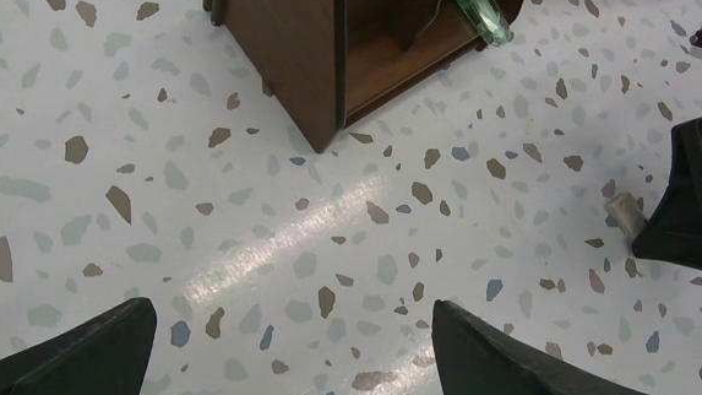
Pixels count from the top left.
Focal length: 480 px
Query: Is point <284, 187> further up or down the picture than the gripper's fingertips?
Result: up
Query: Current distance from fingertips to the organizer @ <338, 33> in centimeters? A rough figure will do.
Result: 16
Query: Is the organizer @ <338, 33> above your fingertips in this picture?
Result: yes
